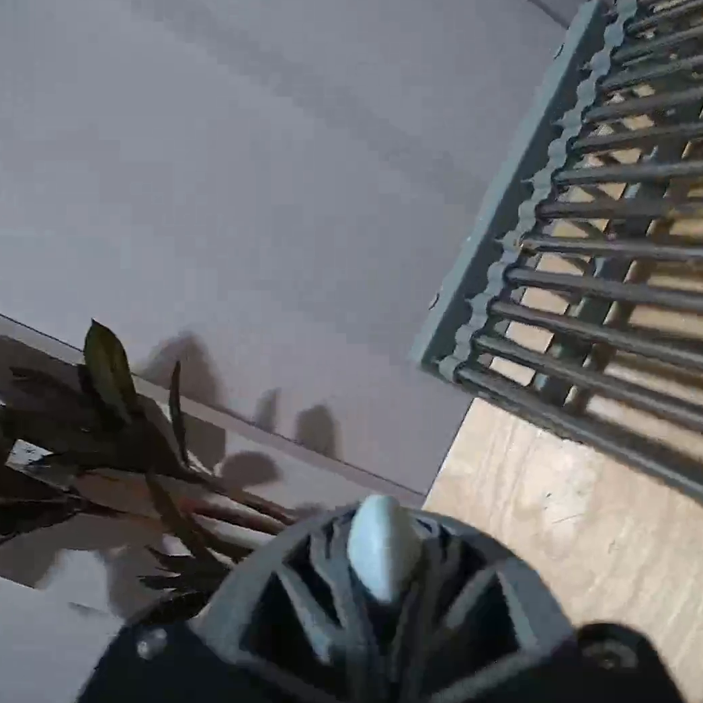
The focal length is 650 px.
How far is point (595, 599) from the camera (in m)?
0.276
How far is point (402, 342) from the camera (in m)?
1.809
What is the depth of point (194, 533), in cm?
124.6
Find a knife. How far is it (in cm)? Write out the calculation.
Location: (383, 543)
Opposite edges: (348, 535), (415, 564)
Size in pixels = √((415 - 348)² + (564 - 535)²) = 73 px
Real size ≈ 1.2 cm
Distance = focal length × real size / size in pixels = 650 × 1.2 / 73 = 10.7 cm
